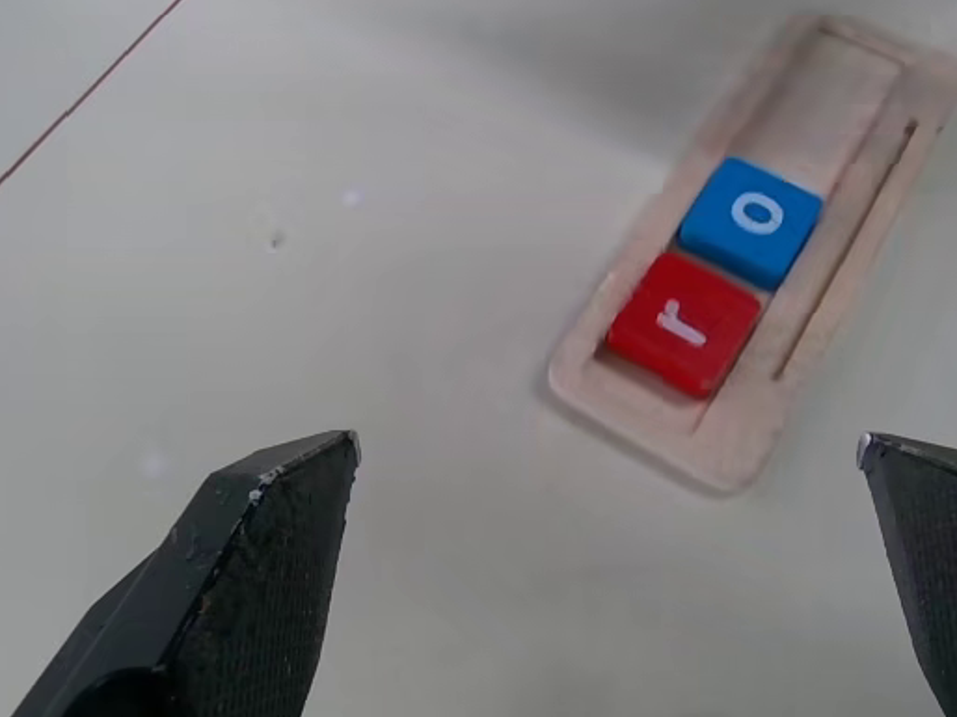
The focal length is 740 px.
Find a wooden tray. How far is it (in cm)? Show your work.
Position in the image: (838, 112)
Opposite edges: (666, 178), (859, 288)
Span in pixels = sqrt((859 - 666)^2 + (288 - 178)^2) = 222 px
Physical span: about 6.2 cm
Distance = focal length * physical span / span in pixels = 740 * 6.2 / 222 = 20.7 cm
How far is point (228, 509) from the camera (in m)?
0.070
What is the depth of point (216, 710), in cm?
6.2
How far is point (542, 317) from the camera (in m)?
0.198
